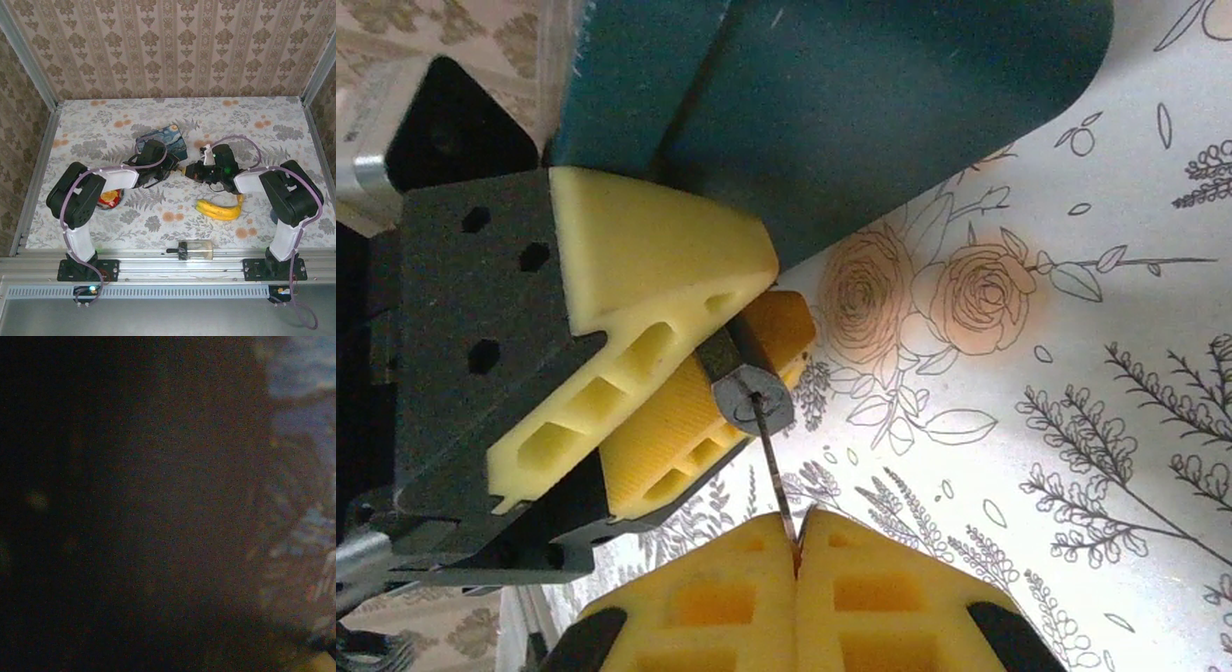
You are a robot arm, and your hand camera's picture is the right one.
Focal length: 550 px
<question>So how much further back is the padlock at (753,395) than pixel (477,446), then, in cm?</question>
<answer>~2.4 centimetres</answer>
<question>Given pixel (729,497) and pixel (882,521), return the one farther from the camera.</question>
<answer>pixel (729,497)</answer>
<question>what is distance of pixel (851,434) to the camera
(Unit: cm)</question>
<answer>~16.1 centimetres</answer>
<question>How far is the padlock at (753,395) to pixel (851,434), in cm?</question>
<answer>~6.5 centimetres</answer>
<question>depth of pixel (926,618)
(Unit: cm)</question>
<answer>~6.1 centimetres</answer>
